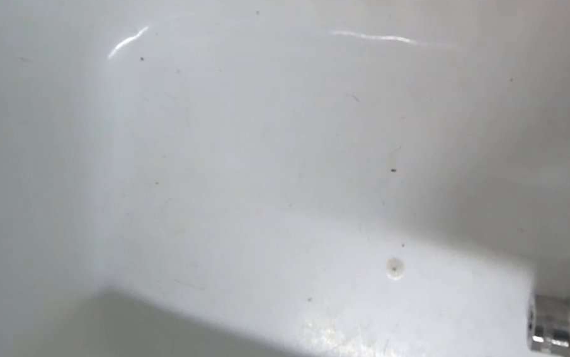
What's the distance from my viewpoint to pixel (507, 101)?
About 10.5cm.
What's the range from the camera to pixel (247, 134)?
About 14.2cm.
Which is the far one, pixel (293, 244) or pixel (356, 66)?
Pixel (293, 244).
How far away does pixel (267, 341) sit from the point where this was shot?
About 15.5cm.
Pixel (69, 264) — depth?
About 17.7cm.
